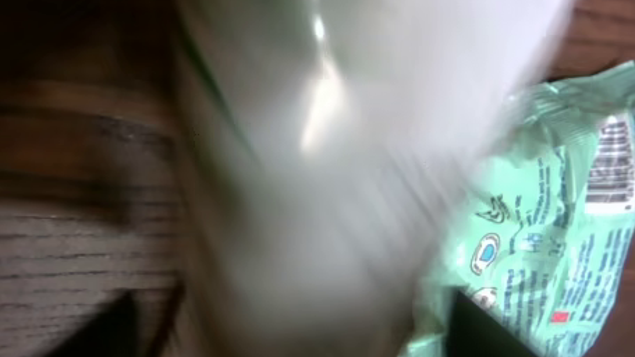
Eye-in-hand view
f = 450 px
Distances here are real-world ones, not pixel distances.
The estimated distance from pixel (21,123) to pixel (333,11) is 68 mm.
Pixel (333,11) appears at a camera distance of 95 mm.
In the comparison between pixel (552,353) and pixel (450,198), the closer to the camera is pixel (450,198).
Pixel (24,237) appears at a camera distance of 97 mm.
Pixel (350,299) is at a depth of 134 mm.
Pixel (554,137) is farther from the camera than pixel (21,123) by 41 mm.
